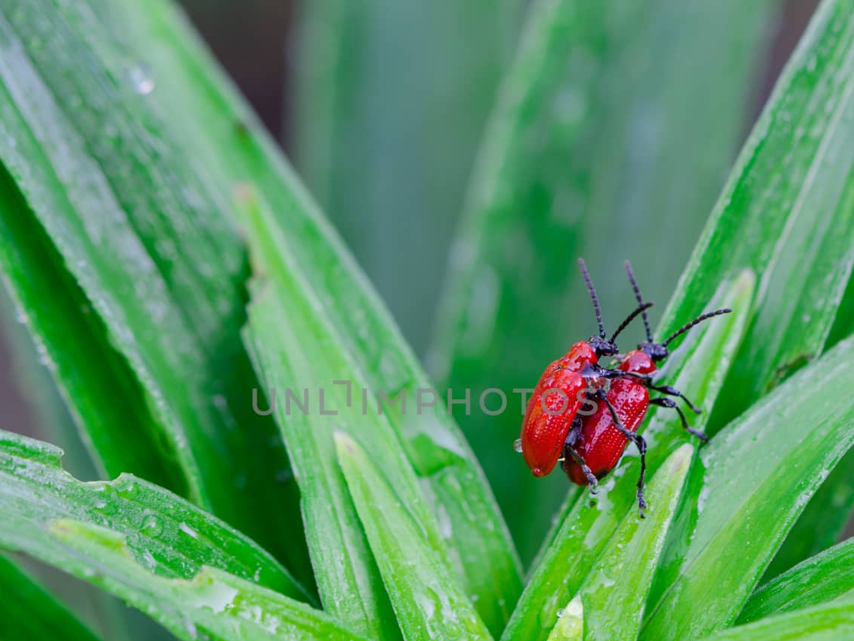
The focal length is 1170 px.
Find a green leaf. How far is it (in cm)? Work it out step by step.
Location: (368, 425)
Opposite edges: (242, 206), (494, 627)
Size in the image = √((494 − 242)² + (627 − 206)²) = 491 px
True size ≈ 2.2 cm
Distance = focal length × true size / size in the image = 1170 × 2.2 / 491 = 5.2 cm
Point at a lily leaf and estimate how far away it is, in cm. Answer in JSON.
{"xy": [617, 487], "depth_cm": 5.3}
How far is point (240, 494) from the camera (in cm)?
5.8
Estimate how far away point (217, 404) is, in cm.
5.8
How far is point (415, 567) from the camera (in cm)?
4.8
